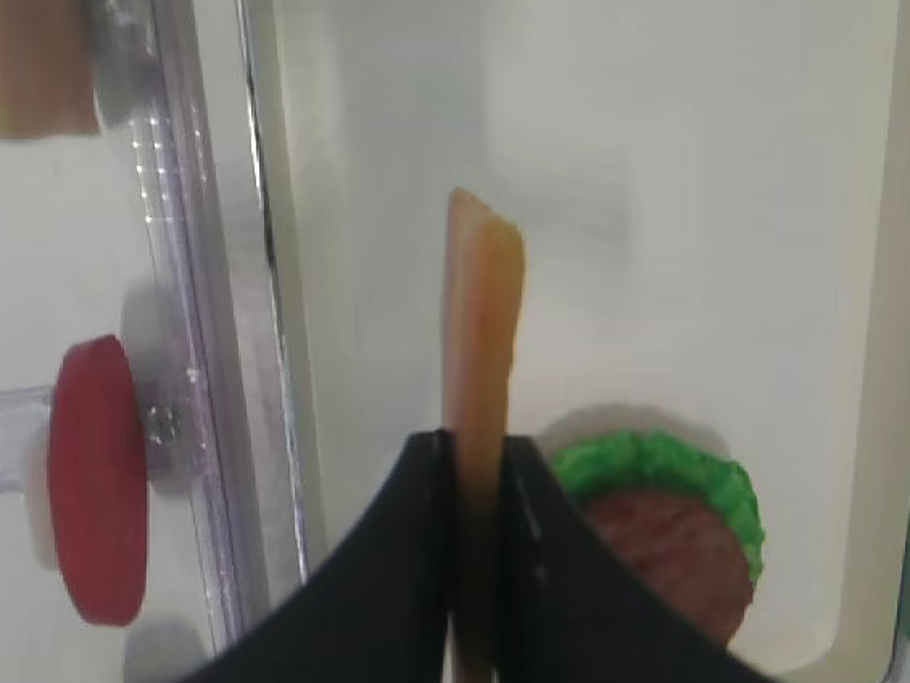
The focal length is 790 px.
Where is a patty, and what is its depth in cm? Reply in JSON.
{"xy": [667, 537], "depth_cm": 27.9}
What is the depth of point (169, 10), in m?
0.238
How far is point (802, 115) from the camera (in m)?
0.301
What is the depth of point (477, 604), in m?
0.103
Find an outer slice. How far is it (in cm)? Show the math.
Position in the image: (95, 458)
Endpoints: (98, 339), (98, 622)
Size in pixels = 622 - 339 = 283 px
True size ≈ 7.4 cm
Depth = focal length × true size / size in pixels = 790 × 7.4 / 283 = 20.7 cm
